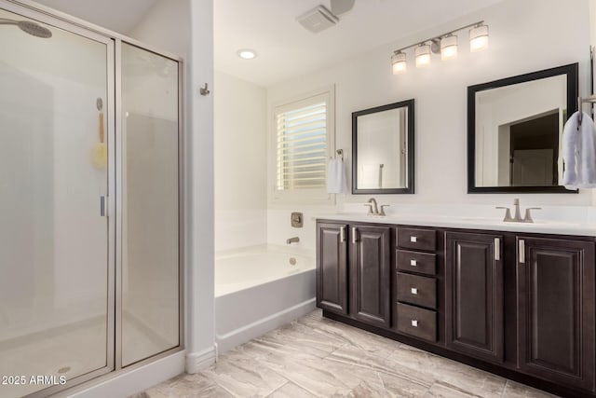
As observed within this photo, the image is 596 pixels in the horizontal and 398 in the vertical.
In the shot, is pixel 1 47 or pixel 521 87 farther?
pixel 521 87

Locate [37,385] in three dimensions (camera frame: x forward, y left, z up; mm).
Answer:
(1427, 1231, -881)

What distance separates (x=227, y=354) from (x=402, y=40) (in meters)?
2.87

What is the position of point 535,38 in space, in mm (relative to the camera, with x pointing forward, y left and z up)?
(2020, -1587, 1072)

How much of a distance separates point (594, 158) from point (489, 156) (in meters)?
0.62

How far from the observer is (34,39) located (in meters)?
1.43

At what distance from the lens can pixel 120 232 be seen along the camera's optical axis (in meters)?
1.69

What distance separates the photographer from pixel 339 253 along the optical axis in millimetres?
2514

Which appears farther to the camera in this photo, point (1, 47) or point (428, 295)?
point (428, 295)

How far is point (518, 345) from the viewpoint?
1676mm

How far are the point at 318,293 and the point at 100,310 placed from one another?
64.8 inches

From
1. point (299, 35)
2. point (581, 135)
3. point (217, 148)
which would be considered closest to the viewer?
point (581, 135)

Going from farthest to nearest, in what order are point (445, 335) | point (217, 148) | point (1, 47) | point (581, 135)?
point (217, 148)
point (445, 335)
point (581, 135)
point (1, 47)

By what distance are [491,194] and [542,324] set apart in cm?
91

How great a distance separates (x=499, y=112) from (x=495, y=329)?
1.46 metres

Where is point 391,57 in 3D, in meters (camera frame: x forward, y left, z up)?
(2.68, -0.83, 1.26)

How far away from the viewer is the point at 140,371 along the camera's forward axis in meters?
1.67

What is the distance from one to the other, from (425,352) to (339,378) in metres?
0.69

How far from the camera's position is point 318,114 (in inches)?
129

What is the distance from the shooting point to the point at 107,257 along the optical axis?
1.64 meters

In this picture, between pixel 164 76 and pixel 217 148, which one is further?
pixel 217 148

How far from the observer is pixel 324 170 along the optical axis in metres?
3.23

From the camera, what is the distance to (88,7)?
216 centimetres
